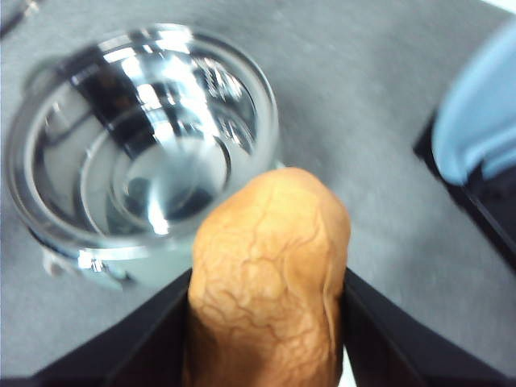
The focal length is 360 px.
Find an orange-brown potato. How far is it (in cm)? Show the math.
Position in the image: (271, 246)
Edge pixels: (192, 274), (343, 283)
Apparent span = sqrt((343 - 192)**2 + (283 - 274)**2) = 151 px
True span ~ 4.4 cm
Depth = focal length * true span / apparent span = 360 * 4.4 / 151 = 10.5 cm
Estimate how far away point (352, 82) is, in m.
0.496
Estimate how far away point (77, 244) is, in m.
0.276
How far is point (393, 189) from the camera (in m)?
0.426
